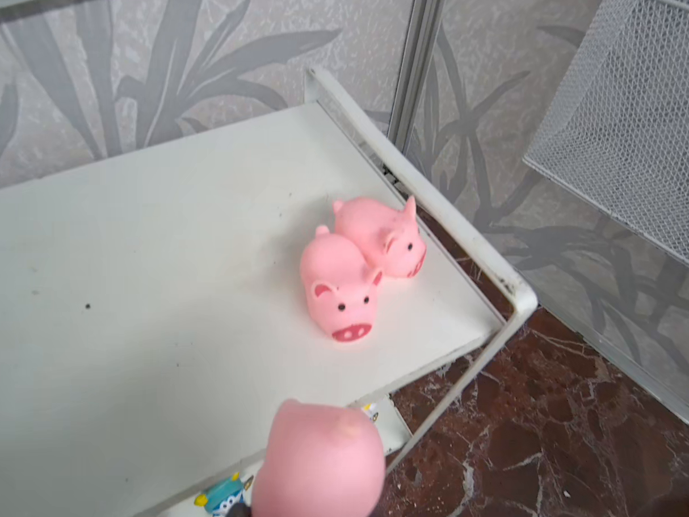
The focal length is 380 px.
Input: If the photo is trimmed a little at a time from the top, which of the toy pig located at x=323, y=471 or the pink pig located at x=341, y=282 gets cut off first?
Output: the pink pig
Input: Is the claim 'the toy pig located at x=323, y=471 is nearer the camera than the pink pig located at x=341, y=282' false?
Output: no
